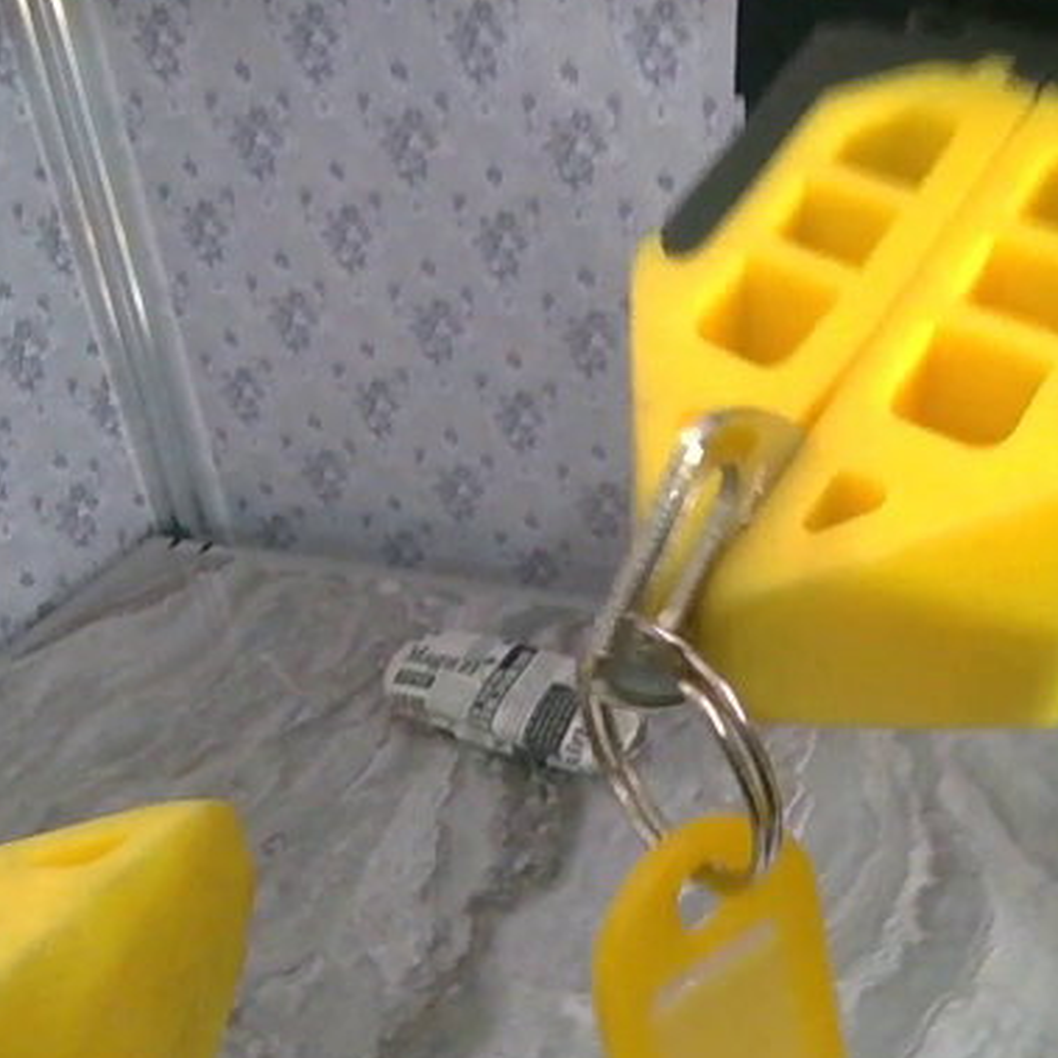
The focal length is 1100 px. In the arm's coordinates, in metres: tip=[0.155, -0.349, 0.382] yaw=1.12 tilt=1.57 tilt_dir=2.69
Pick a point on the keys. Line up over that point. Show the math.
Keys: at (688, 529)
Where the gripper would land: (710, 863)
Gap right in the image ~ 0.000 m
Gap up in the image ~ 0.003 m
Image right, in the arm's axes = (cos(yaw), sin(yaw)) = (cos(1.12), sin(1.12)) = (0.436, 0.900)
Image up, in the arm's axes = (-sin(yaw), cos(yaw)) = (-0.900, 0.436)
Move = gap right * image right + gap up * image up = 0.000 * (0.436, 0.900) + 0.003 * (-0.900, 0.436) = (-0.003, 0.001) m
Target = tip + move = (0.155, -0.349) + (-0.003, 0.001) = (0.152, -0.348) m
Distance to move = sqrt((-0.003)**2 + 0.001**2) = 0.003 m
Lined up before moving (within 0.02 m)? 0.003 < 0.02, so yes
